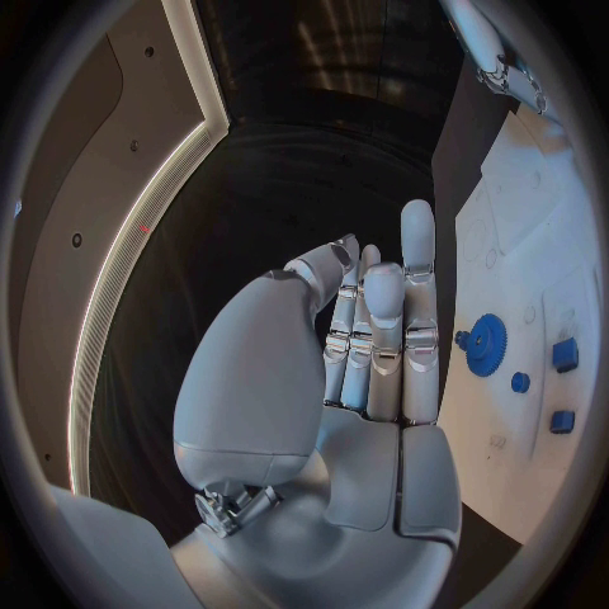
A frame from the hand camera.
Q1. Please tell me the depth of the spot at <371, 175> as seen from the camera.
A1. 0.668 m.

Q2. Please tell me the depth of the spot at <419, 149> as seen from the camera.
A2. 0.698 m.

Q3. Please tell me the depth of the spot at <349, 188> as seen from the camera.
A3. 0.658 m.

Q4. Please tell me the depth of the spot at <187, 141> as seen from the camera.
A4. 0.880 m.

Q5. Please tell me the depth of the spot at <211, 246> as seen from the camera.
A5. 0.694 m.

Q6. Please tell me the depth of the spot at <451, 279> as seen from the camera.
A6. 0.256 m.

